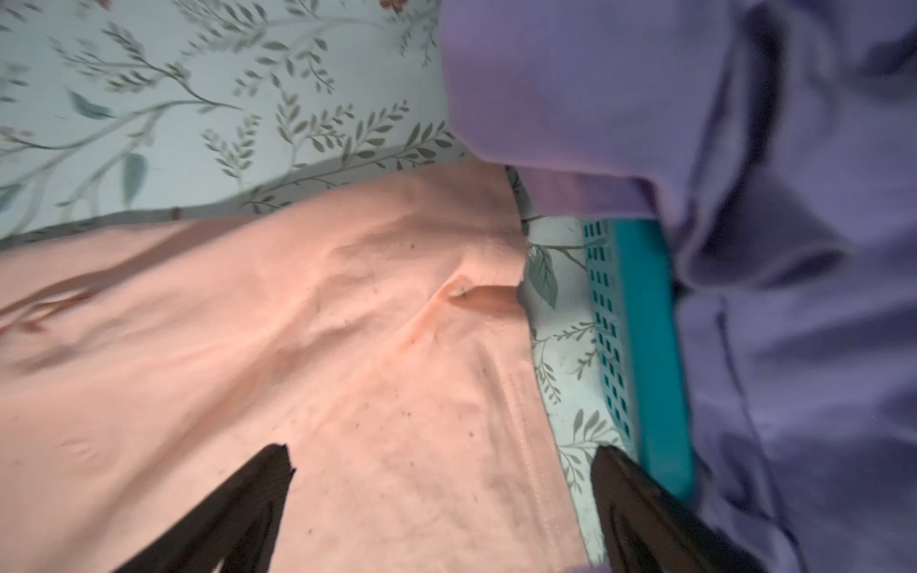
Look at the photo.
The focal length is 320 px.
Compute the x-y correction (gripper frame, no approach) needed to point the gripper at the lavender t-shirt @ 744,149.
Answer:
right 0.067 meters and up 0.080 meters
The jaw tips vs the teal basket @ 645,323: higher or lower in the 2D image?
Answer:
lower
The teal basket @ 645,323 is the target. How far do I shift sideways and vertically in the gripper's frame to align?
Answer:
right 0.053 meters and up 0.041 meters
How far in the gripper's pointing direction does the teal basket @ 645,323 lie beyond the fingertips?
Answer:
0.006 meters
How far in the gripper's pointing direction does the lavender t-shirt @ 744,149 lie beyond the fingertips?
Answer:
0.012 meters
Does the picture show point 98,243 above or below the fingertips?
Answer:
above
